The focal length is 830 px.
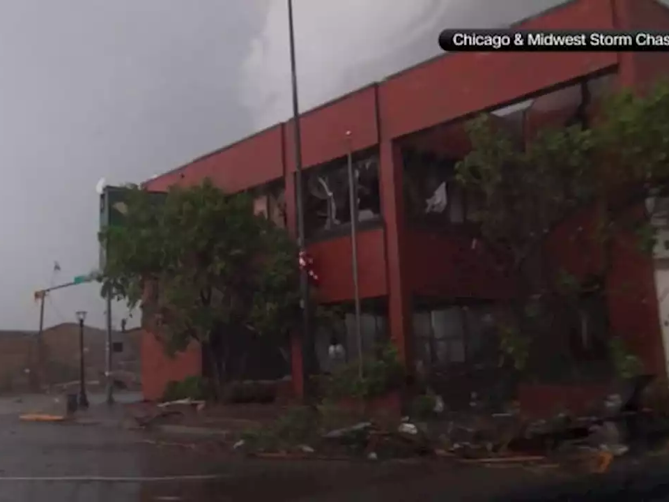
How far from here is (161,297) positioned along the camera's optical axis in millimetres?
23463

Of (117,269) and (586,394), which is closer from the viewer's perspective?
(586,394)

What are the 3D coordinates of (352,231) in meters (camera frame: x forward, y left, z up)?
(20.44, -0.45, 0.47)

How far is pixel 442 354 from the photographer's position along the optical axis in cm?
2344

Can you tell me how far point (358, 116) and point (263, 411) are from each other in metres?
7.93

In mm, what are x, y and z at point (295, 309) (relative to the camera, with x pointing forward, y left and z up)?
(22429, 1063, -1587)

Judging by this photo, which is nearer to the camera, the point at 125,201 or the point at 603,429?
the point at 603,429

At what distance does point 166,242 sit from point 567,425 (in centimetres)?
1323

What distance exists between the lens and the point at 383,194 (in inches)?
829

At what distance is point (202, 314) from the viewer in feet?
72.9

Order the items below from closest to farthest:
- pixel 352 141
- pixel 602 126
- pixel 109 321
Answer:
pixel 602 126 → pixel 352 141 → pixel 109 321

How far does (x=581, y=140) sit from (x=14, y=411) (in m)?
21.2

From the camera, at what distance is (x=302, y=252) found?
18.6 meters

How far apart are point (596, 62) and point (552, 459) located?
899 cm

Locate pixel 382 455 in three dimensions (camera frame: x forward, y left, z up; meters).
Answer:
(11.88, -0.68, -2.91)

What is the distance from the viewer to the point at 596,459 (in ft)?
34.1

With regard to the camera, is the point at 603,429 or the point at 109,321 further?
the point at 109,321

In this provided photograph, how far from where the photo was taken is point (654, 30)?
15.5 m

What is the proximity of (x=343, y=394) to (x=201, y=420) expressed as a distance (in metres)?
3.78

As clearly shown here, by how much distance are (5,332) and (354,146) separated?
121 feet

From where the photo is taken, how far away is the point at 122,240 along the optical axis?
23.1 metres

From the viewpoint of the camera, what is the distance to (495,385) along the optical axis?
17964mm

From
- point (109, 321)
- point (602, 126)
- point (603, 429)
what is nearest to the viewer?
point (603, 429)
